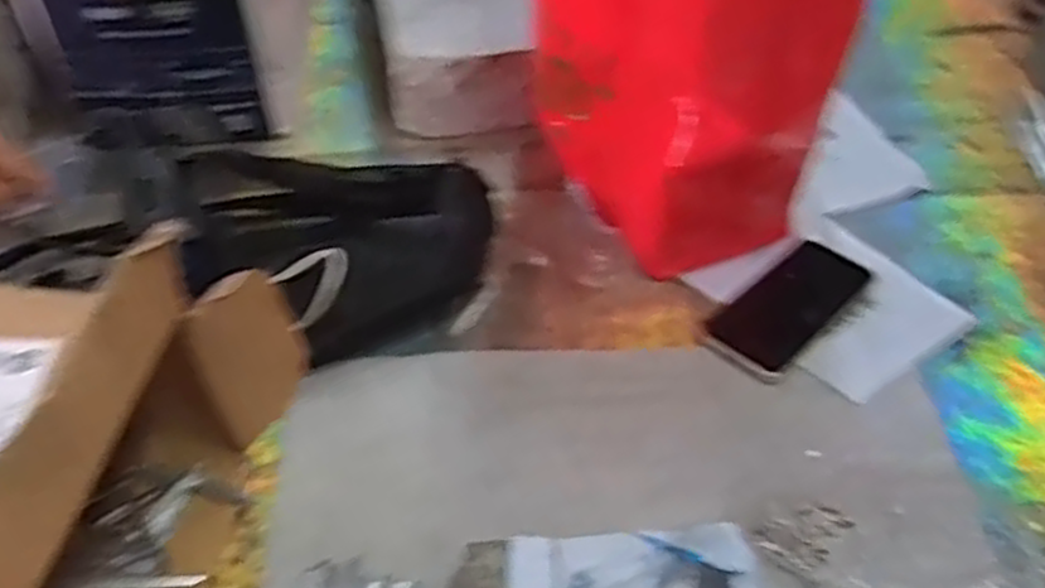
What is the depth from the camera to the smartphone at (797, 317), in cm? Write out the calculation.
Edges: (731, 358), (841, 255)
True size parallel to the image plane: about 11.6 cm
Size in the image = sqrt((841 - 731)^2 + (358 - 255)^2) = 151 px
Focal length: about 930 px
Distance = focal length * true size / size in the image = 930 * 11.6 / 151 = 71.4 cm
